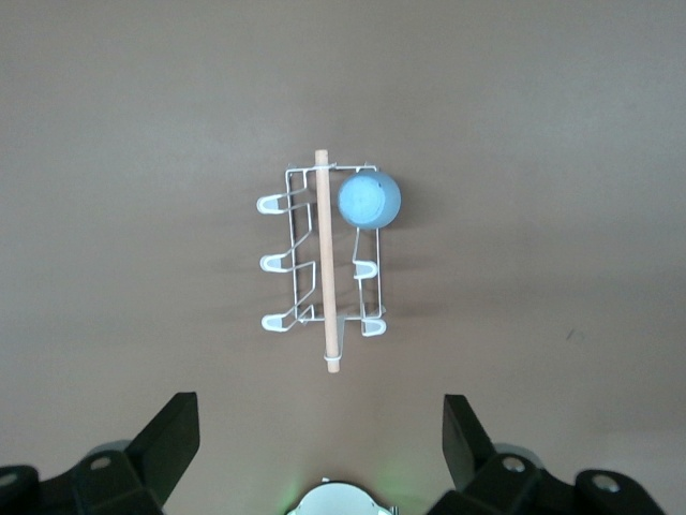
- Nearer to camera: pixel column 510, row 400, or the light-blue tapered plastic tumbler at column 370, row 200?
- I'd say the light-blue tapered plastic tumbler at column 370, row 200.
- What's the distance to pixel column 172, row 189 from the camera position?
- I'd say 0.626 metres.
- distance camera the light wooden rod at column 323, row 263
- About 0.460 metres from the camera.
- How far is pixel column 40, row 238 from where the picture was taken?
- Close to 0.647 metres.
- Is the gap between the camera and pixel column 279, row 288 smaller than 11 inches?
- No.
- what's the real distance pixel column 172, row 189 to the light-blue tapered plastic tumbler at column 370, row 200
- 0.337 metres
